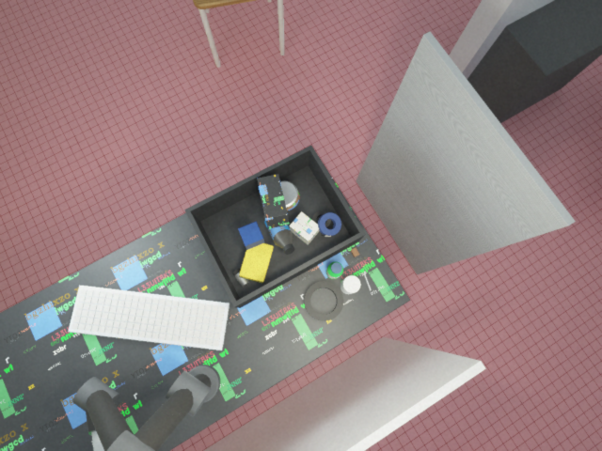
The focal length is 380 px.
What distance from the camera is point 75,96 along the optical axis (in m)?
2.162

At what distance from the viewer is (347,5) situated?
233.5 cm

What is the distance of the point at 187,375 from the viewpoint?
0.911 metres

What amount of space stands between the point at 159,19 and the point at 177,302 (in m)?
1.944

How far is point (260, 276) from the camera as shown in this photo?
1080mm

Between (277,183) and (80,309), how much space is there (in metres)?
0.665

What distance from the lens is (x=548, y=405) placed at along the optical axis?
183.6 centimetres

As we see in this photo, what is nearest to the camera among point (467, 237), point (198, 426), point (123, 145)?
point (198, 426)

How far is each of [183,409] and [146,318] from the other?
13.20 inches

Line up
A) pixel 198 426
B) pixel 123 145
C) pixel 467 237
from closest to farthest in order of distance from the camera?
pixel 198 426 < pixel 467 237 < pixel 123 145

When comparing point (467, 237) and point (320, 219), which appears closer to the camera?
point (320, 219)

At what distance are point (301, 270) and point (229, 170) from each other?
1.203 m

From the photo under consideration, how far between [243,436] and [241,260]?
884mm

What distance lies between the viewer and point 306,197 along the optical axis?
1185mm

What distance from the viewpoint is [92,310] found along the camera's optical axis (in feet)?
3.563

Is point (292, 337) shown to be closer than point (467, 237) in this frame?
Yes

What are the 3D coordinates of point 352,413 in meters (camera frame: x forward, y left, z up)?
(1.070, -0.143, -0.527)

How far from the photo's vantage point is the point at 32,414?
1.034 m

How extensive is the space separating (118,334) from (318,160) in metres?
0.746

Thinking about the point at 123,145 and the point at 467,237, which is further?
the point at 123,145

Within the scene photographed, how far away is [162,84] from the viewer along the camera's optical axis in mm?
2189

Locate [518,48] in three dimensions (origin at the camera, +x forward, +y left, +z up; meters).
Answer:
(1.720, -0.978, 0.796)

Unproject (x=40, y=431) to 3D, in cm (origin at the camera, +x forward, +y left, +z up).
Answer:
(102.5, 69.6, -55.3)
